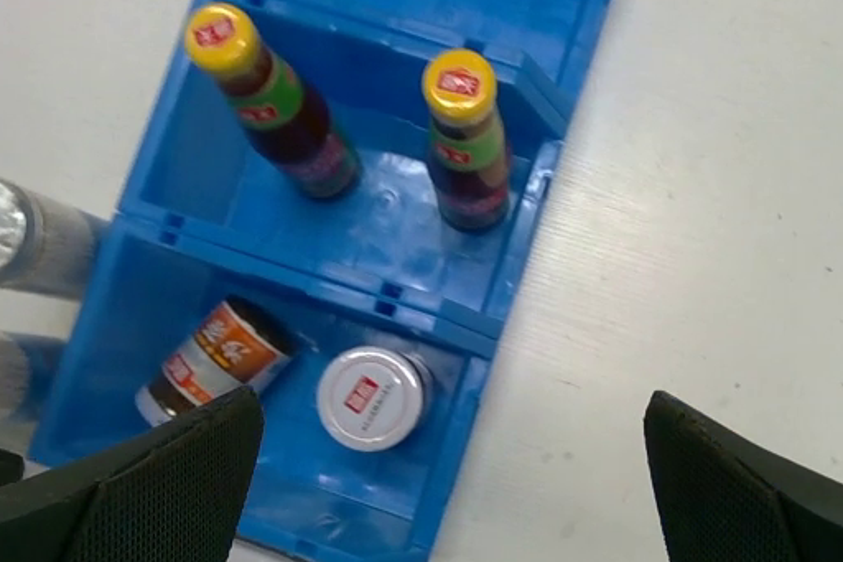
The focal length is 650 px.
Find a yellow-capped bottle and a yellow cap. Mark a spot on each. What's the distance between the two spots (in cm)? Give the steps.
Yellow-capped bottle: at (285, 117), depth: about 35.8 cm
Yellow cap: at (456, 78), depth: about 29.0 cm
Difference across the image: about 9.8 cm
Depth difference = 35.8 - 29.0 = 6.8 cm
Total distance = sqrt(difference across the image^2 + depth difference^2) = sqrt(9.8^2 + 6.8^2) = 11.9 cm
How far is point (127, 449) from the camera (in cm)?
10.5
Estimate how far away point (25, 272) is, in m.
0.352
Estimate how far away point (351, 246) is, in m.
0.479
